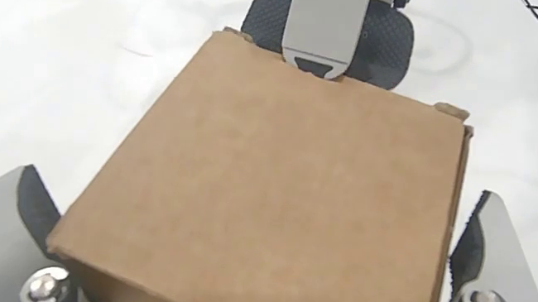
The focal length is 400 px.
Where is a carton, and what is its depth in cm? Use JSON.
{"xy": [273, 197], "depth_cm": 9.1}
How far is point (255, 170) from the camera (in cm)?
9.5
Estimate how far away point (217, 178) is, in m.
0.093
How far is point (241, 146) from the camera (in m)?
0.099
